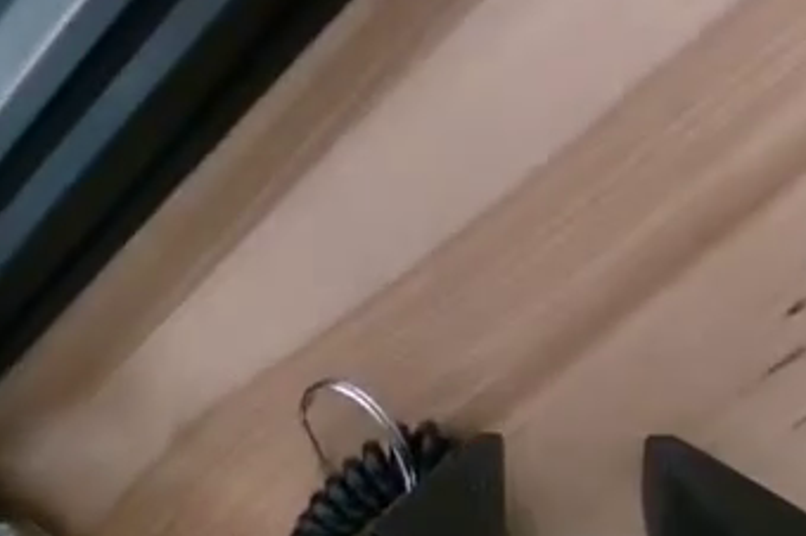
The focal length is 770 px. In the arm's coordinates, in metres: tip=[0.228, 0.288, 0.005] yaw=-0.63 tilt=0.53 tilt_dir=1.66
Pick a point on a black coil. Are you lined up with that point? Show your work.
Black coil: at (363, 487)
Spot straight below the gripper: (583, 473)
Gap right in the picture ≈ -0.033 m
Gap up in the picture ≈ -0.002 m
Picture right, in the arm's axes = (cos(yaw), sin(yaw)) = (cos(-0.63), sin(-0.63)) = (0.808, -0.589)
Picture up, in the arm's axes = (-sin(yaw), cos(yaw)) = (0.589, 0.808)
Move = gap right × picture right + gap up × picture up = -0.033 × (0.808, -0.589) + (-0.002) × (0.589, 0.808) = (-0.028, 0.018) m
New position = tip + move = (0.228, 0.288) + (-0.028, 0.018) = (0.200, 0.306) m
Length of the move = √((-0.028)² + 0.018²) = 0.033 m
Lined up (within 0.02 m)? 0.033 ≥ 0.02, so no
